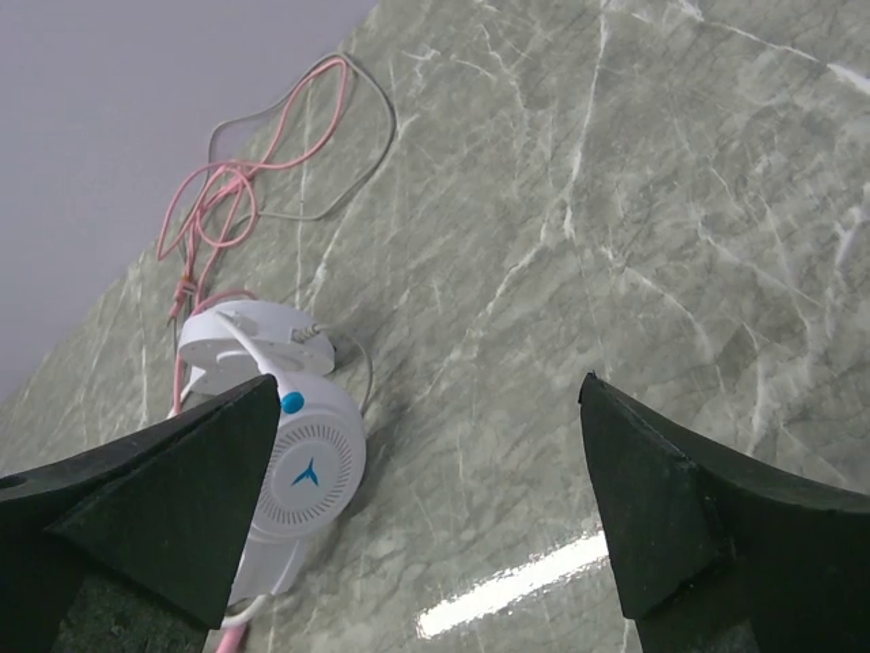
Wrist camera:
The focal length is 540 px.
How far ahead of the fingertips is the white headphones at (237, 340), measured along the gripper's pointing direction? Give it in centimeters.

11.3 centimeters

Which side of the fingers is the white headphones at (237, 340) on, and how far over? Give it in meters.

left 0.120 meters

